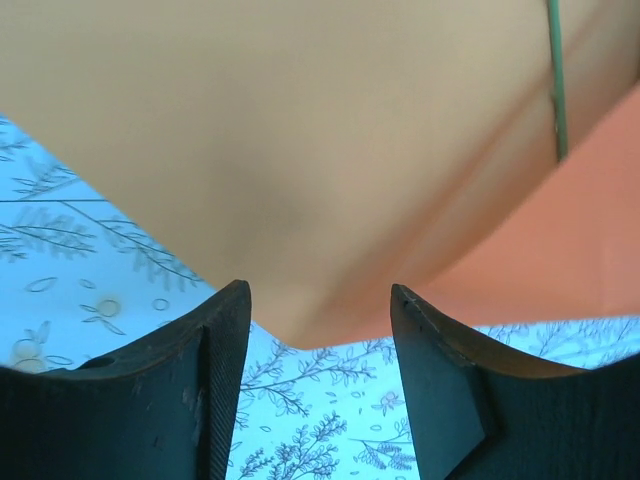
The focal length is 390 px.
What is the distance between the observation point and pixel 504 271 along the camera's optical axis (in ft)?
0.748

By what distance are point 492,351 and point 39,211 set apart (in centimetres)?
18.3

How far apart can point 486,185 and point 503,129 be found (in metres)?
0.033

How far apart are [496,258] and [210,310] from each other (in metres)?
0.177

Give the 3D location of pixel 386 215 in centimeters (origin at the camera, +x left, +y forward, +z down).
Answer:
(-3.7, 20.8, -1.3)

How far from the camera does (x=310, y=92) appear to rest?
0.193 m

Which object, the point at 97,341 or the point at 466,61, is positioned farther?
the point at 466,61

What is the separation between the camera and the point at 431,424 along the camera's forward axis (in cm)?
9.3

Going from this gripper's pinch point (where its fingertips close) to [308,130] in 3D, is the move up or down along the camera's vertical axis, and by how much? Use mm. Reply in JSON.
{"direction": "up", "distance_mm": 73}

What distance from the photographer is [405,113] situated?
206mm

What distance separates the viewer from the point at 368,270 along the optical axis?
0.207m

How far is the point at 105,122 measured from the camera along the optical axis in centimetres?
17.2

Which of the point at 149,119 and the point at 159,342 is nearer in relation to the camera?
the point at 159,342

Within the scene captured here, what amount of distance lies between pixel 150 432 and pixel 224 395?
1.90 inches

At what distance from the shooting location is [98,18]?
169mm

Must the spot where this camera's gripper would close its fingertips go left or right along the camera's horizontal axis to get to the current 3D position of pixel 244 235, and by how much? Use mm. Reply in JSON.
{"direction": "left", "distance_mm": 36}

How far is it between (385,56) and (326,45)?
0.032 m

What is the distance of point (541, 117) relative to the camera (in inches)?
8.91

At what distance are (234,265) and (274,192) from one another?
0.133 feet

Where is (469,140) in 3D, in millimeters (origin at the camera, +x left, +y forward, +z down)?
(-85, 216, -56)

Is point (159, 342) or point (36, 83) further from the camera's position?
point (36, 83)

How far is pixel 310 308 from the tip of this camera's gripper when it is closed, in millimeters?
55

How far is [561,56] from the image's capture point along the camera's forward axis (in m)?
0.226

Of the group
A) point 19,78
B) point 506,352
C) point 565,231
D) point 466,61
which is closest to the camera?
point 506,352

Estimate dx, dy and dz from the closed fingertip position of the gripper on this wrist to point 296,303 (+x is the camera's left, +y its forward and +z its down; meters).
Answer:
(0.011, 0.050, 0.013)

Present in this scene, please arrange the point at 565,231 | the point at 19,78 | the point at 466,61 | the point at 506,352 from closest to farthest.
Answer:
the point at 506,352 < the point at 19,78 < the point at 466,61 < the point at 565,231

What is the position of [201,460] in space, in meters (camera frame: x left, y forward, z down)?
(0.027, 0.090, 0.051)
